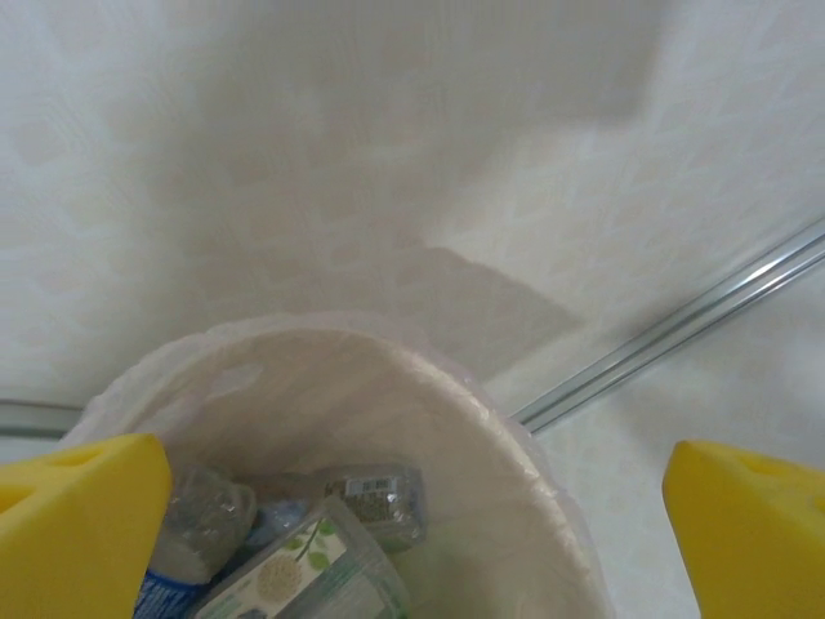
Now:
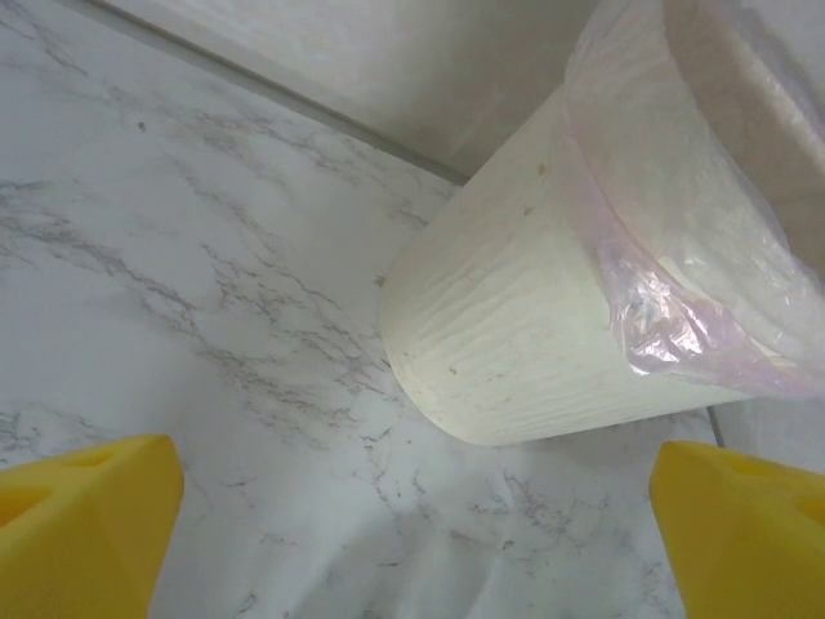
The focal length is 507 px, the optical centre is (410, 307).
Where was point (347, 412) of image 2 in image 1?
out of view
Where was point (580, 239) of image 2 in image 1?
out of view
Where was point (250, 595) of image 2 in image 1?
out of view
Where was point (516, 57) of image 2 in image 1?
[175, 316]
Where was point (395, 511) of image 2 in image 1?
out of view
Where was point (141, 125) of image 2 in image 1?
out of view
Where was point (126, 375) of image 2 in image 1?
out of view
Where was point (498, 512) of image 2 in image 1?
out of view
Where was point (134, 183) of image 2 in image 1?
out of view
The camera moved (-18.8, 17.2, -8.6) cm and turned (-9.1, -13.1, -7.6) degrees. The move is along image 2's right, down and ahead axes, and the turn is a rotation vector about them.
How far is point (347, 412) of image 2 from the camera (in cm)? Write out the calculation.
Match in image 1: out of view, so can't triangulate
Estimated depth ~ 40.2 cm
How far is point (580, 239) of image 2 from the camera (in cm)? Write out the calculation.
Match in image 1: out of view, so can't triangulate
Estimated depth ~ 26.4 cm
